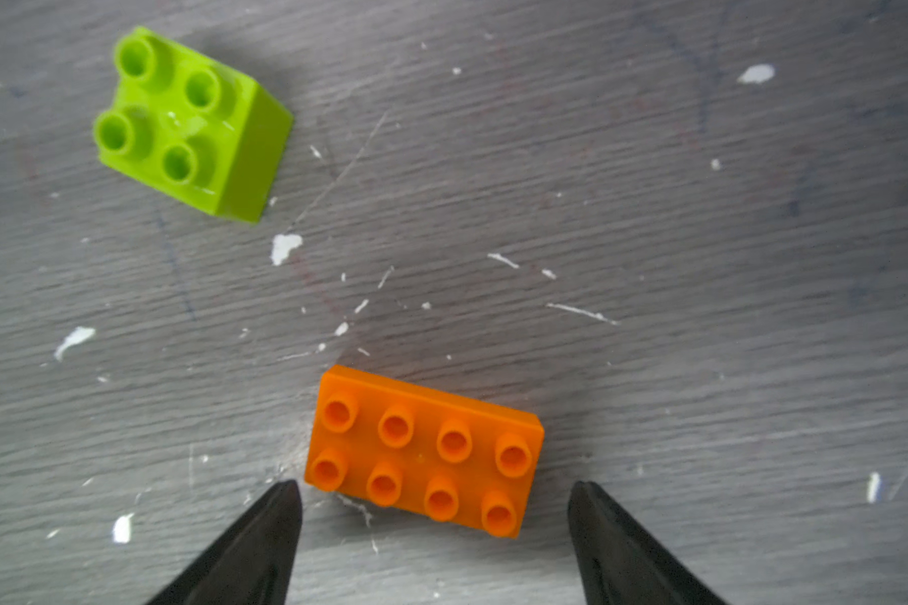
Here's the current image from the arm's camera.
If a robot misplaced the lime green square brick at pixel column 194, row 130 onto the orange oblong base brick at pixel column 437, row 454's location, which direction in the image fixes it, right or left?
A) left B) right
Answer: A) left
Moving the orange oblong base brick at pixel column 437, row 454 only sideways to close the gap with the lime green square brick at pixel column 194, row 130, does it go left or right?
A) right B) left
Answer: B) left
